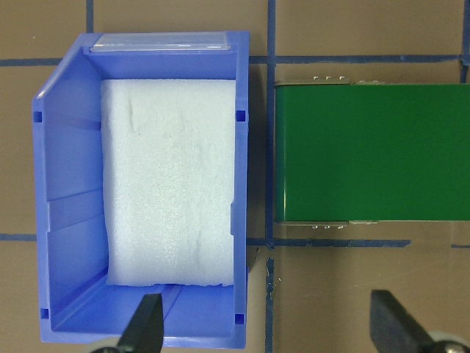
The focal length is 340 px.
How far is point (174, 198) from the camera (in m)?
0.424
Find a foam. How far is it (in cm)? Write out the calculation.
Position in the image: (169, 129)
Endpoints: (168, 79), (168, 282)
Size in pixels = 282 - 79 = 203 px
Real size ≈ 25.2 cm
Depth = focal length * real size / size in pixels = 340 * 25.2 / 203 = 42.2 cm
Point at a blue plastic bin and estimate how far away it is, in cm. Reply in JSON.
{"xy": [82, 310], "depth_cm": 37.4}
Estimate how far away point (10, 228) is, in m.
0.467
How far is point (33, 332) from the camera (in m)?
0.474
